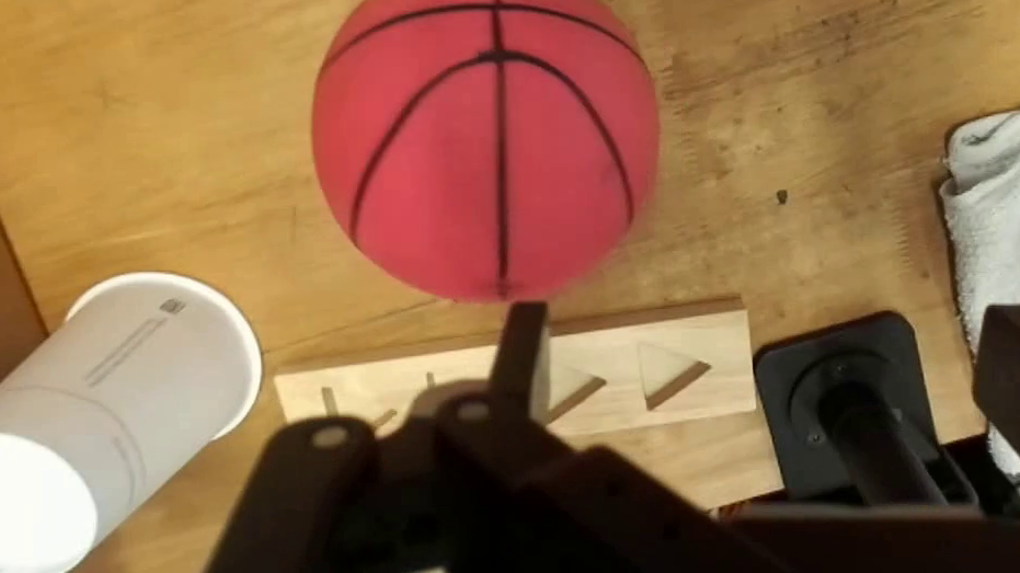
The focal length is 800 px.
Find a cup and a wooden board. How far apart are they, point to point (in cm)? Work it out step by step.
Cup: pixel (109, 401), depth ~ 28.6 cm
Wooden board: pixel (622, 381), depth ~ 36.7 cm
Gap across the image ~ 18.3 cm
Depth gap = 36.7 - 28.6 = 8.1 cm
Straight-line distance = sqrt(gap across the image**2 + depth gap**2) = sqrt(18.3**2 + 8.1**2) = 20.0 cm
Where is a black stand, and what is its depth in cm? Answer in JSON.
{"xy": [864, 414], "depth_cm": 35.9}
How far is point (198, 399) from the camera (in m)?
0.327
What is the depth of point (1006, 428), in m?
0.149
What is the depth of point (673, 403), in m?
0.371
